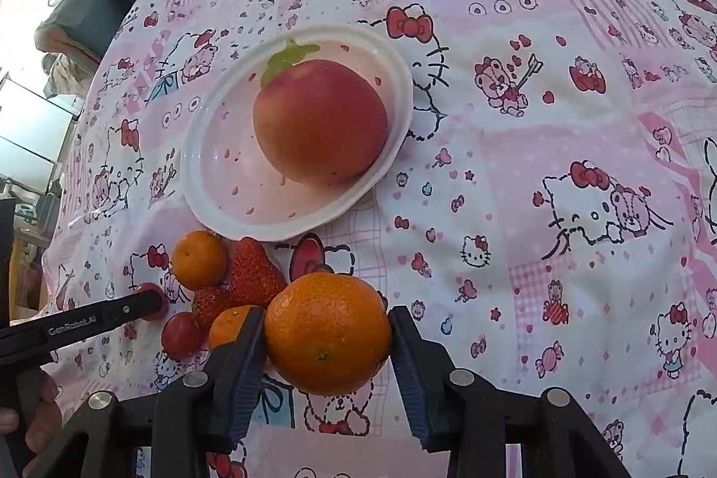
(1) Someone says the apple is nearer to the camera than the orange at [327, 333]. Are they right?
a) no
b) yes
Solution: a
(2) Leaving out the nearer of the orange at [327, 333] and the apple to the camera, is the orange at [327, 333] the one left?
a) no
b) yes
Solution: a
